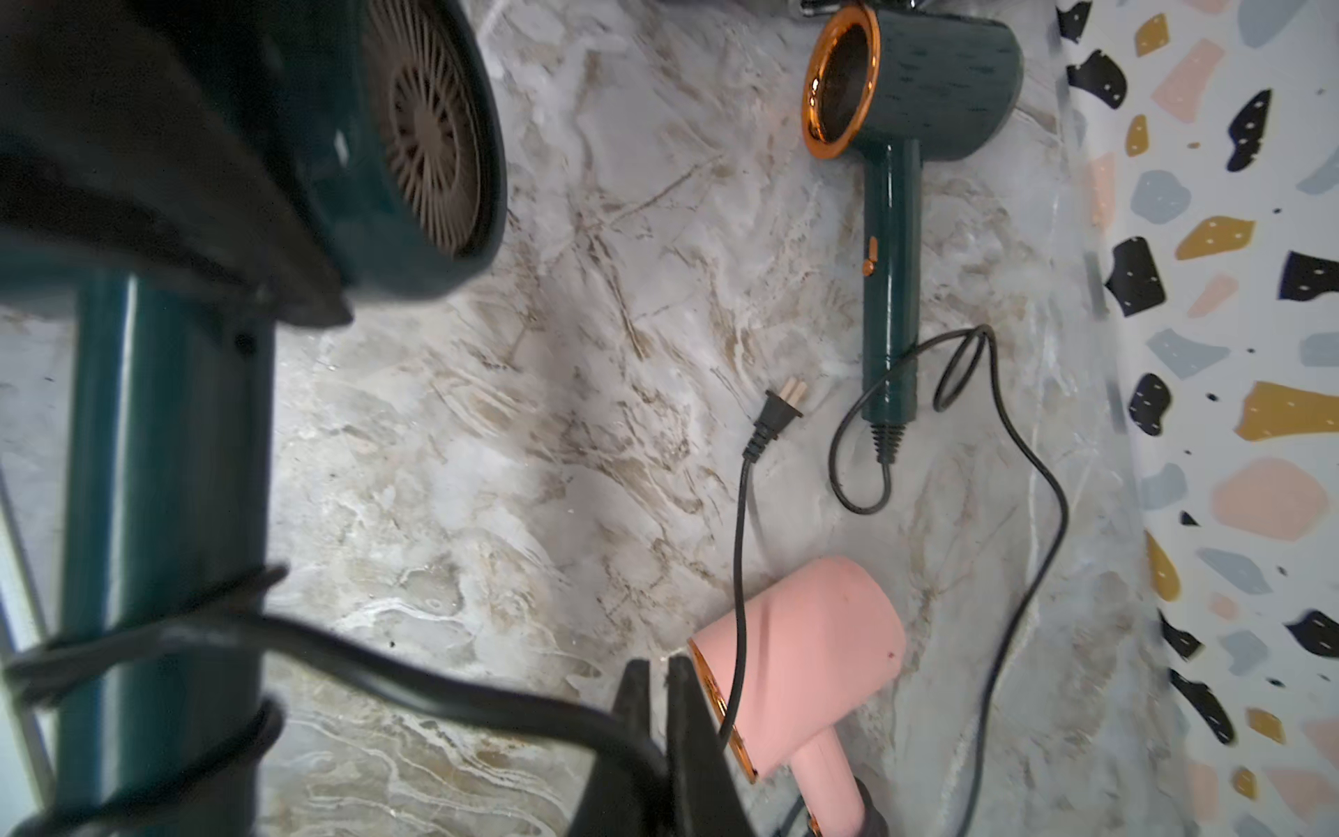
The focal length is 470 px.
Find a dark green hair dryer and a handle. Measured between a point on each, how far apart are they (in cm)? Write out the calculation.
Dark green hair dryer: at (913, 79), depth ≈ 26.6 cm
Handle: at (820, 765), depth ≈ 27.1 cm
Difference across the image ≈ 37.0 cm
Depth difference = 27.1 − 26.6 = 0.5 cm
Distance = √(difference across the image² + depth difference²) = √(37.0² + 0.5²) = 37.0 cm
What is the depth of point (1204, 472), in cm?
36.8
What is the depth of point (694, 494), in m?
0.309
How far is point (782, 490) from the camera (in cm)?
32.2
